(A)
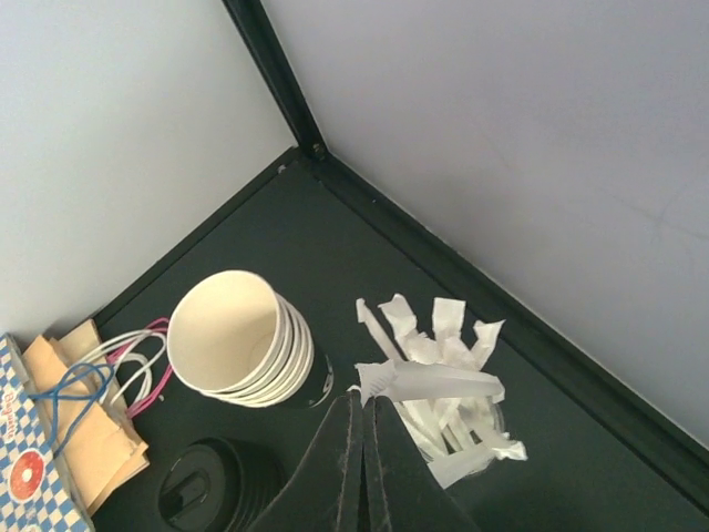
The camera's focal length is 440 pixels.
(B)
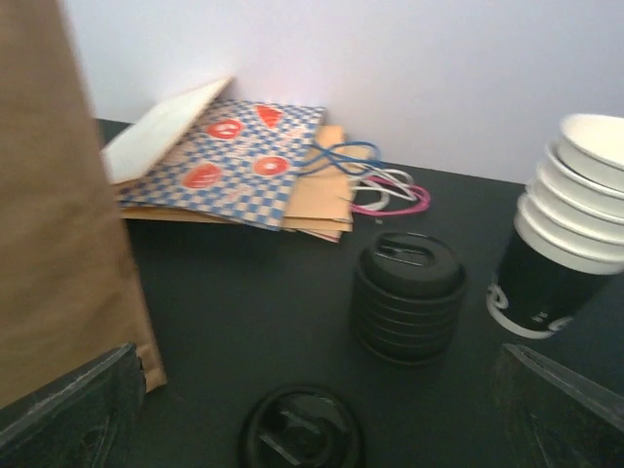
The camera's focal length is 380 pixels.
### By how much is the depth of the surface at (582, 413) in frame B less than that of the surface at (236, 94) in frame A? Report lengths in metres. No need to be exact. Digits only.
0.45

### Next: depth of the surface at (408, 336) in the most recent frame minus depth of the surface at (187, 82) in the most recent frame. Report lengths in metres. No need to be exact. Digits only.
-0.30

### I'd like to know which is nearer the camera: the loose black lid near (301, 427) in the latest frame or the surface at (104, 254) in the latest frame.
surface at (104, 254) in the latest frame

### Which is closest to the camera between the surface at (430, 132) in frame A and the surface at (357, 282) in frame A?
surface at (430, 132) in frame A

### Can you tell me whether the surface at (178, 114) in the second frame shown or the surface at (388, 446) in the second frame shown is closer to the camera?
surface at (388, 446) in the second frame shown

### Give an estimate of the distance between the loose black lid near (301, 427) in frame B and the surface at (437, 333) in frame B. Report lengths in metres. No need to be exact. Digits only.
0.12

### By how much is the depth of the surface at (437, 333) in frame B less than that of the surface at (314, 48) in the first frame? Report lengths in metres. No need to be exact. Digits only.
0.14

